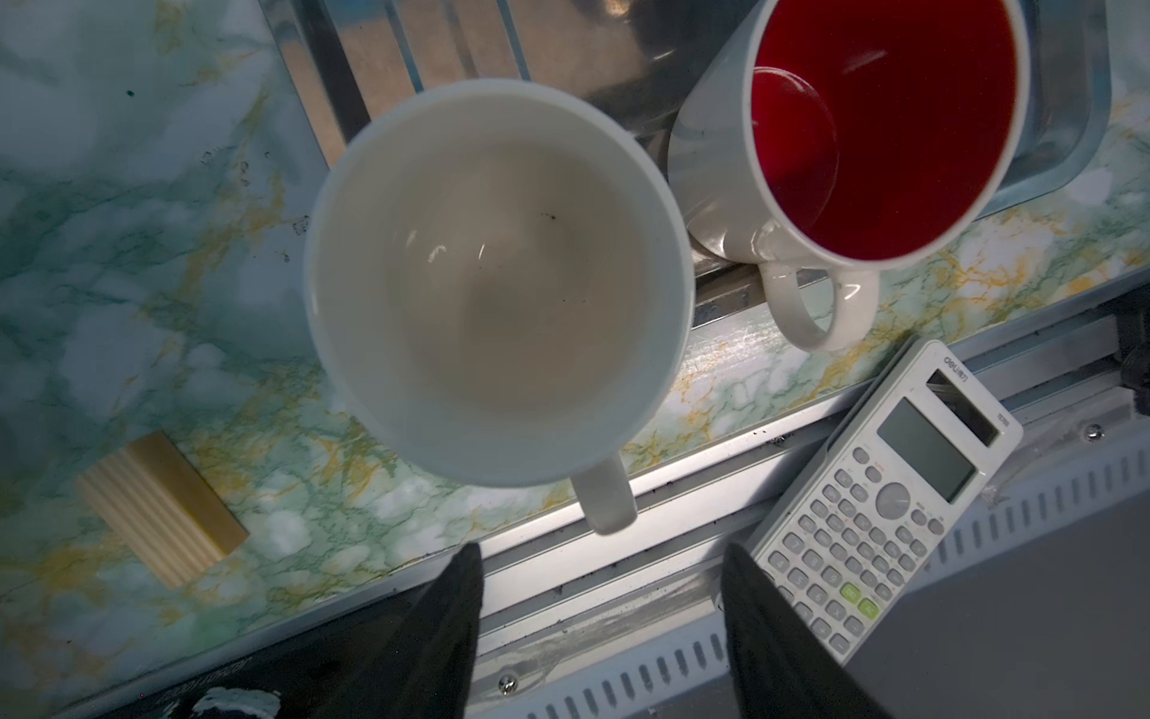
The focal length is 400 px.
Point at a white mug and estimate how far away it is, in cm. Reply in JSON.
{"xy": [498, 280], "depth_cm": 17.6}
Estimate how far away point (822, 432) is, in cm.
21.9
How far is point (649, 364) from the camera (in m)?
0.104
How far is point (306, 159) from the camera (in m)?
0.174
